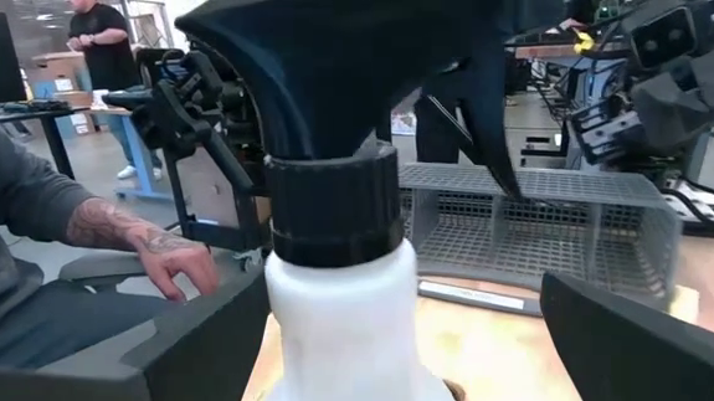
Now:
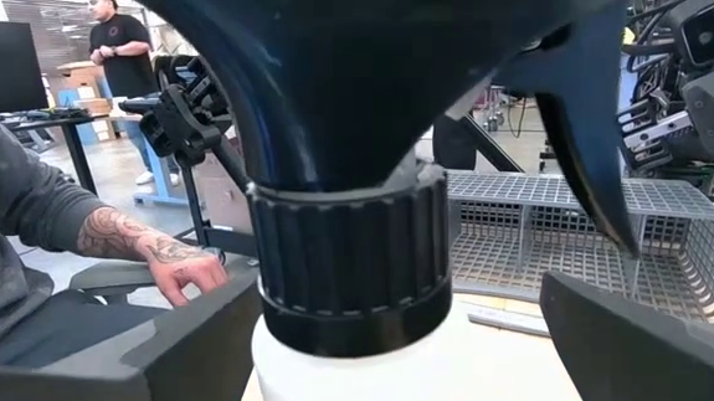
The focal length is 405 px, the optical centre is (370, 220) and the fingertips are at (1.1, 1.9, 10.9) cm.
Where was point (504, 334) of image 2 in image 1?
[477, 311]
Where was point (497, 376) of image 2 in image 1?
[470, 347]
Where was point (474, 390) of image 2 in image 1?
[450, 359]
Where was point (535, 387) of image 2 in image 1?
[503, 357]
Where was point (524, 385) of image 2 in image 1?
[493, 355]
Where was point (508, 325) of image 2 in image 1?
[481, 303]
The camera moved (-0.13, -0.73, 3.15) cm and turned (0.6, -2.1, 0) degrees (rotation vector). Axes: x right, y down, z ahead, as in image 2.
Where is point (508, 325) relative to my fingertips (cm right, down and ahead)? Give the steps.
In image 1: (481, 303)
Lens distortion: small
Corrected for the turn = (481, 303) rotated by (-0.6, 2.1, 0) degrees = (497, 308)
Parallax in y = 308 − 325 = -17 px
Pixels from centre = 308 − 220 = 88 px
Depth = (focal length × move down − pixels from centre × move ahead) / parallax = (405 × (-0.73) − 88 × 3.15) / (-17) = (-295.65 − 277.2) / (-17) = -572.85 / (-17) = 33.7 cm
Right of the camera = (x − centre x) × depth / focal length = (508 − 370) × 33.7 / 405 = 11.5 cm
Down from the camera = (y − centre y) × depth / focal length = (325 − 220) × 33.7 / 405 = 8.7 cm
From the fingertips = (right, down, depth) − fingertips = (11.5, 8.7, 33.7) − (1.1, 1.9, 10.9) = (10.4, 6.8, 22.8) cm
If I closed now, would that point be between the fingertips? no
